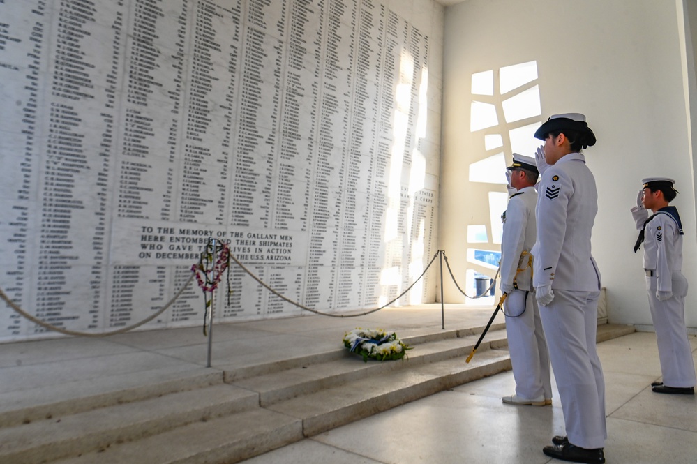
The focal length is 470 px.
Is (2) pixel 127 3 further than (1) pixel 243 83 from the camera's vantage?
No

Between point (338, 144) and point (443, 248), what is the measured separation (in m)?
3.27

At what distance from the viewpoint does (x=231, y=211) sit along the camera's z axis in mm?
5578

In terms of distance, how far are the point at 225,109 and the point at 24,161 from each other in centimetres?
214

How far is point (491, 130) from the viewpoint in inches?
343

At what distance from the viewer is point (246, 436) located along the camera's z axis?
2.52 meters

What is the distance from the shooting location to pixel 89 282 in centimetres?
446

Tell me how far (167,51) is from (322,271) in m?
3.35

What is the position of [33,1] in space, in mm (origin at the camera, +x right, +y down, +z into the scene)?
(-2807, -2049, 4223)

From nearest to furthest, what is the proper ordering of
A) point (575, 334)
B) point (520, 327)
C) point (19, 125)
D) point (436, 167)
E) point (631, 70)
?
point (575, 334) → point (520, 327) → point (19, 125) → point (631, 70) → point (436, 167)

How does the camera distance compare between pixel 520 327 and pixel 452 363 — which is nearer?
pixel 520 327

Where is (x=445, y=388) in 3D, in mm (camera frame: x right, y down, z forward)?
(809, 1303, 3955)

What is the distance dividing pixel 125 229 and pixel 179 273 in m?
0.74

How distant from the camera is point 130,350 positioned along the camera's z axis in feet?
12.6

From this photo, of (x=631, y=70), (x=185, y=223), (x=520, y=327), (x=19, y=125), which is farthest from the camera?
(x=631, y=70)

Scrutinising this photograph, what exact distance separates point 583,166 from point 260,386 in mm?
2431

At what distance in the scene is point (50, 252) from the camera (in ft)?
14.0

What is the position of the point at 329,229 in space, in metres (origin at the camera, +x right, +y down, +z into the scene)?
(-0.27, -0.04, 6.77)

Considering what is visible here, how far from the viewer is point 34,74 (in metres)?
4.21

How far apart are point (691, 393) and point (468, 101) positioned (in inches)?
253

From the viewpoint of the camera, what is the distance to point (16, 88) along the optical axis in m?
4.11

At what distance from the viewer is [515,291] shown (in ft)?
11.4

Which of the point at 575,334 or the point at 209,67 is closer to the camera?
the point at 575,334
